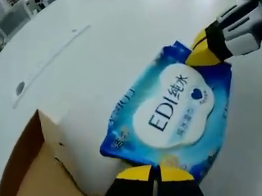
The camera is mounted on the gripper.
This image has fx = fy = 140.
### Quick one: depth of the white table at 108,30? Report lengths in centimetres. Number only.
30.7

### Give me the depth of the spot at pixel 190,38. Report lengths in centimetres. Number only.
24.9

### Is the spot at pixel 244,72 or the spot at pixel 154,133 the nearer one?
spot at pixel 154,133

